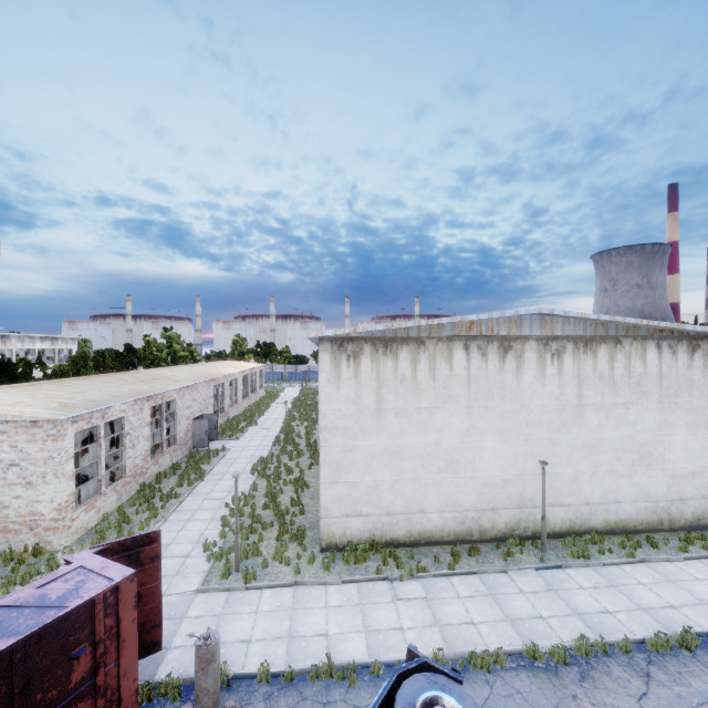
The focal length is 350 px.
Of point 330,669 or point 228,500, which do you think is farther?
point 228,500

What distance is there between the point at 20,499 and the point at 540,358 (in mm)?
20439

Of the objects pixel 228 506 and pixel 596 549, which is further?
pixel 228 506

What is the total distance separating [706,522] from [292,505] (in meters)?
17.6

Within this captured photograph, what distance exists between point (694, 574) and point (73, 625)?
1722 centimetres

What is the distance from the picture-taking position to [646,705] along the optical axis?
293 inches

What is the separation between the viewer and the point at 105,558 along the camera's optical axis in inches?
319

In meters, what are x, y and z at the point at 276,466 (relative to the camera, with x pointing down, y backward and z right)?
(6.95, -21.91, -4.83)

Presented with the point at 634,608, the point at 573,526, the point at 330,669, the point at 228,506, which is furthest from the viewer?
the point at 228,506

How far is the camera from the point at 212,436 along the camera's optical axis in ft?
96.2

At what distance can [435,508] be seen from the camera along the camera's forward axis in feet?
44.3

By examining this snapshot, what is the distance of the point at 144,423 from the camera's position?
19.7 m

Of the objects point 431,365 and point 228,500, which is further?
point 228,500

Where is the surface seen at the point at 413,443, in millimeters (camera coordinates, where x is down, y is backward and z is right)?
(3365, -13375, 2236)

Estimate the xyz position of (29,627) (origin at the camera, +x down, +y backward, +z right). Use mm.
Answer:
(4369, -5648, -5181)

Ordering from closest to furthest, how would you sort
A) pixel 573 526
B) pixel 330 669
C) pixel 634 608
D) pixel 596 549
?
1. pixel 330 669
2. pixel 634 608
3. pixel 596 549
4. pixel 573 526

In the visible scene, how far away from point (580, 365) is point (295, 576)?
13061mm

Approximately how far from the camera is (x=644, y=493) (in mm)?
14281

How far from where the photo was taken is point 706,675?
8109 mm

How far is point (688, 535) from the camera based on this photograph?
1349 cm

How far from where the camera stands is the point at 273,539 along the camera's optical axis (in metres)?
14.1

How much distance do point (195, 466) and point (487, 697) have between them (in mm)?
19432

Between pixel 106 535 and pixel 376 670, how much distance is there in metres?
12.3
